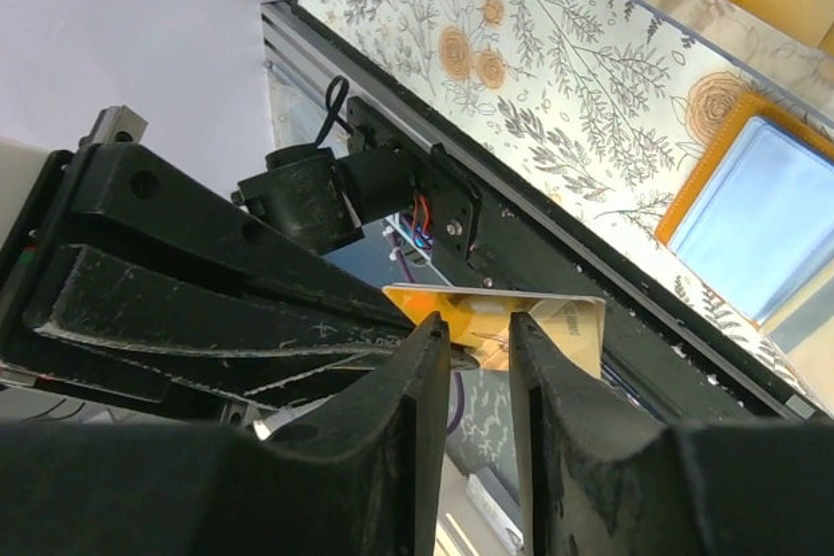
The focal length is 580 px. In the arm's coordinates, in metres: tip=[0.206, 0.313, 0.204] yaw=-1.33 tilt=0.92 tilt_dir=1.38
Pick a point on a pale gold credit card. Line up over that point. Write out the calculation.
Pale gold credit card: at (474, 311)
Where the gripper would land: (812, 150)
Error right in the picture ≈ -0.019 m
Error up in the picture ≈ -0.013 m
Picture right, in the arm's axes = (cos(yaw), sin(yaw)) = (cos(-1.33), sin(-1.33)) = (0.238, -0.971)
Picture up, in the arm's axes = (-sin(yaw), cos(yaw)) = (0.971, 0.238)
Move = error right × picture right + error up × picture up = -0.019 × (0.238, -0.971) + (-0.013) × (0.971, 0.238) = (-0.017, 0.015) m
New position = tip + move = (0.206, 0.313) + (-0.017, 0.015) = (0.189, 0.328) m
Distance to move = √((-0.017)² + 0.015²) = 0.023 m
Lined up to begin with (within 0.02 m)? 0.023 ≥ 0.02, so no
